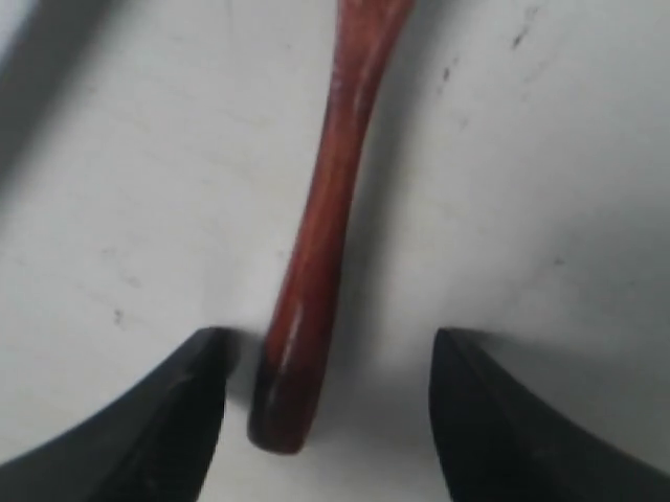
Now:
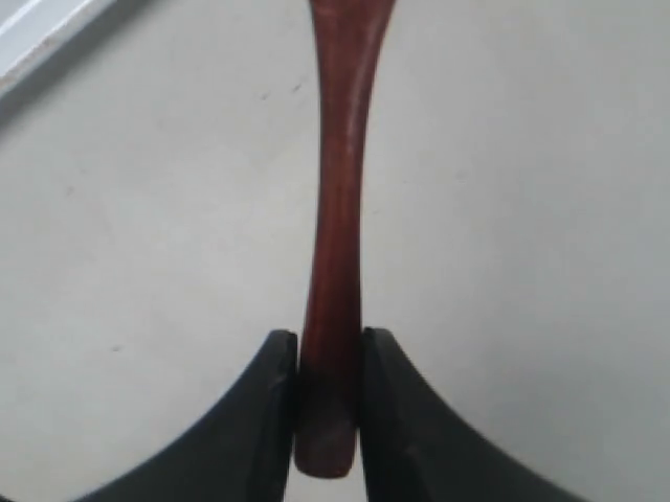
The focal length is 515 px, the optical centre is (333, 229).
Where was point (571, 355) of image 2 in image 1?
out of view
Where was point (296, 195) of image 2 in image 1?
[532, 251]
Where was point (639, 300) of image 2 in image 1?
out of view
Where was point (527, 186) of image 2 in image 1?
out of view
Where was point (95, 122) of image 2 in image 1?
[109, 197]
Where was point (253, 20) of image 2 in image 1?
out of view
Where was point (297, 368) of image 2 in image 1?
on the gripper
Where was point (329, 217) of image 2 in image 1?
moved
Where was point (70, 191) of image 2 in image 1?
[108, 322]
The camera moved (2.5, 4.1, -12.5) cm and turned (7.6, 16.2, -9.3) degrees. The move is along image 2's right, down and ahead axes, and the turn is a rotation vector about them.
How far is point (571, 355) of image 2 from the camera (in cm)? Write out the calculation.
Same point in image 1: out of view, so can't triangulate
Estimated depth ≈ 31.3 cm
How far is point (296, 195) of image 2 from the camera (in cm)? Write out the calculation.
Same point in image 1: (532, 251)
Lens distortion: small
Without the rotation = (532, 251) rotated by (-7.6, -16.2, 9.3) degrees = (369, 336)
Disparity in y = 336 − 195 = 141 px
Pixels from centre = 336 − 229 = 107 px
Depth = (focal length × move down − pixels from centre × move ahead) ÷ disparity = (515 × 4.1 − 107 × (-12.5)) ÷ 141 = (2111.5 − (-1337.5)) ÷ 141 = 3449 ÷ 141 = 24.5 cm
